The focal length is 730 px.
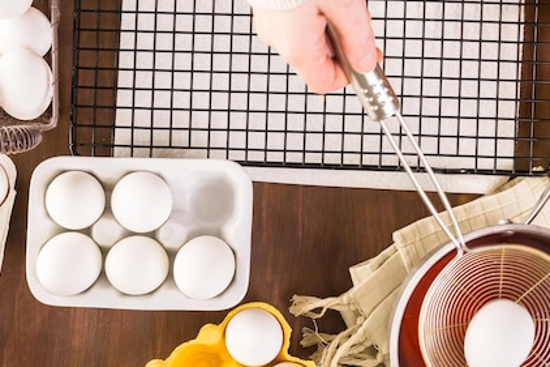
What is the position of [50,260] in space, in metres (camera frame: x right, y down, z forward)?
(-0.21, 0.07, 0.67)

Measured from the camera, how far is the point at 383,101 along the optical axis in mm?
540

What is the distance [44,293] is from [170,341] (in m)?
0.15

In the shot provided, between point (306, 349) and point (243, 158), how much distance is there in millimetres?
213

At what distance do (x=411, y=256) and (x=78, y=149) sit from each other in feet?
1.18

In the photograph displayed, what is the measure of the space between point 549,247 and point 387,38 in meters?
0.27

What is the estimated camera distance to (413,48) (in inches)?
29.4

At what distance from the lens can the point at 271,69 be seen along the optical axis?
2.46 ft

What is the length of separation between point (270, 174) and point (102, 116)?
0.19m

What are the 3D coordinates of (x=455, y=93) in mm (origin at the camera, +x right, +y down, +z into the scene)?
(184, -92, 744)

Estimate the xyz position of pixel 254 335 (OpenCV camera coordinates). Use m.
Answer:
(-0.02, 0.14, 0.67)

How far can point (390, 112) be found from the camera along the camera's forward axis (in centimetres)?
54

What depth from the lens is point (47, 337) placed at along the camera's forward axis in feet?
2.52

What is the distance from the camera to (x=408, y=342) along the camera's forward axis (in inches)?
25.9

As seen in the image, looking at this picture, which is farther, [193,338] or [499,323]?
[193,338]

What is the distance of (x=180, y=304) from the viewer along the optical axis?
69 centimetres

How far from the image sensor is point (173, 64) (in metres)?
0.75

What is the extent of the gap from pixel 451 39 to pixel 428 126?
9 centimetres

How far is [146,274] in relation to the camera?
0.67 meters

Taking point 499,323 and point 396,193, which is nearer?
point 499,323
